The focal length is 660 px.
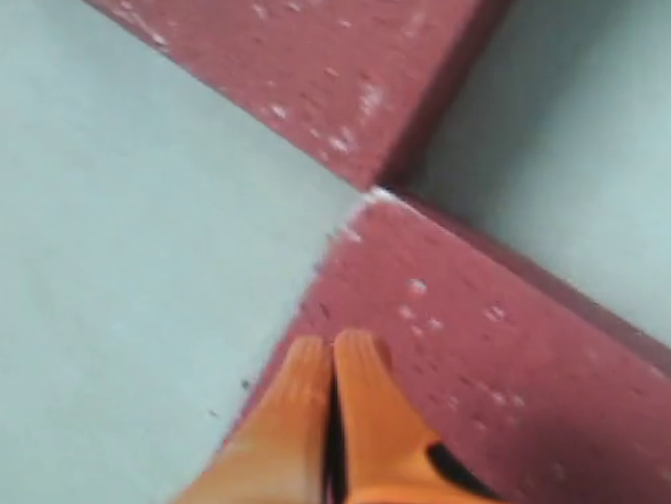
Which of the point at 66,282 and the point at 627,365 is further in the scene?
the point at 66,282

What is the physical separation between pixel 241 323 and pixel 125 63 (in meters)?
0.10

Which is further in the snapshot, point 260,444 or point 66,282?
point 66,282

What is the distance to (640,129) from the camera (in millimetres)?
189

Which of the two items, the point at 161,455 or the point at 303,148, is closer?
the point at 303,148

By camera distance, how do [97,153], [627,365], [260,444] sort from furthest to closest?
[97,153] > [627,365] > [260,444]

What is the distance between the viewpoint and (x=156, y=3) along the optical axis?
181mm

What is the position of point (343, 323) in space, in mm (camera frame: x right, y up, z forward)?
(2, -19, 174)

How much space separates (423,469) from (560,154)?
14.2cm

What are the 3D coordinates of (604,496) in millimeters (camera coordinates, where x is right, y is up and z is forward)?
(63, -57, 160)

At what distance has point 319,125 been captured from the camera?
17.2 cm

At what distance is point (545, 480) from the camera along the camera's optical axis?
0.536 ft

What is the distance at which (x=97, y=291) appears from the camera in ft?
0.84

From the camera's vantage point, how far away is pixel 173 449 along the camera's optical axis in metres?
0.25

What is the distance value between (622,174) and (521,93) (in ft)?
0.12

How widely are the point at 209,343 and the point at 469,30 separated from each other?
0.14 meters

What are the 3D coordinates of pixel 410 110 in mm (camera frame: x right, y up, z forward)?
(19, 36, 164)

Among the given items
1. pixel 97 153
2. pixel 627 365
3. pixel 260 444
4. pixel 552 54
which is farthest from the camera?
pixel 97 153

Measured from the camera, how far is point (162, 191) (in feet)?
0.80

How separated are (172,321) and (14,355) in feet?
0.24

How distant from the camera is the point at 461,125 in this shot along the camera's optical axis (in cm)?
20.3

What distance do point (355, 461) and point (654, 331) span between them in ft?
0.48

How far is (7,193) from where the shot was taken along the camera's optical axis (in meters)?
0.27
